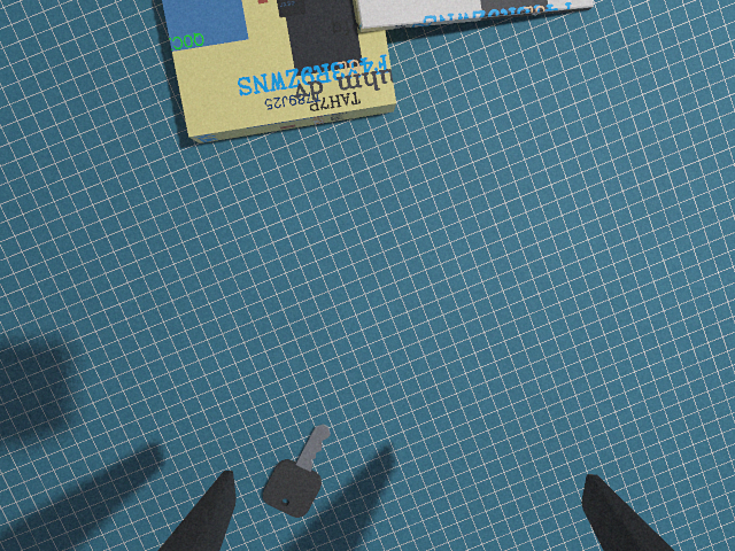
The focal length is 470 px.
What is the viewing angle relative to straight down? 5 deg
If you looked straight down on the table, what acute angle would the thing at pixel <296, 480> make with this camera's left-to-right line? 62 deg
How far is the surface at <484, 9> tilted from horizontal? 9 deg
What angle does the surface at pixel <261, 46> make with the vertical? 90 deg
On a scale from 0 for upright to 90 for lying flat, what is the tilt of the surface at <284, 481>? 90 deg
